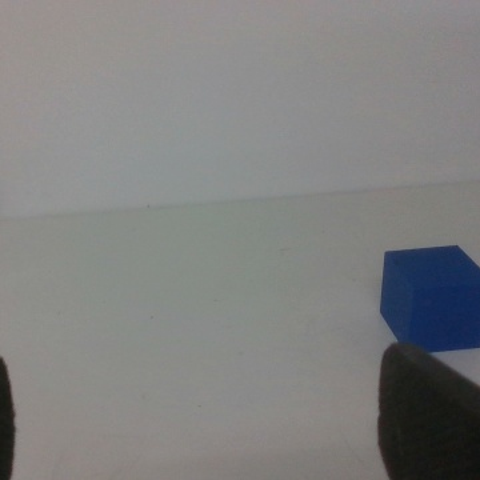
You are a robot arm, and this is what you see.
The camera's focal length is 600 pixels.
how far do I still have to push forward to be even with the blue cube
[a] 23.7 cm [b] 37.2 cm

[a] 23.7 cm

quick check: the blue cube left or right of the tool tip
[a] right [b] left

[a] right

